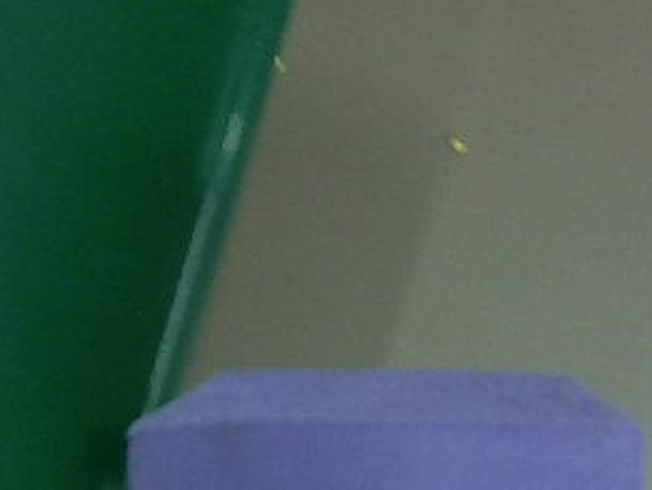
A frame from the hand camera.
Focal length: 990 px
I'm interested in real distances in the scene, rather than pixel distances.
The distance of pixel column 439, row 242 from pixel column 146, row 281 is about 9.6cm.
Relative to the camera, pixel column 439, row 242 is deeper than pixel column 131, row 343 by 6.8cm.
Along the camera's viewing axis, pixel column 355, row 486 is 11.1cm out.
Pixel column 146, row 281 has a depth from the camera of 19.9cm.
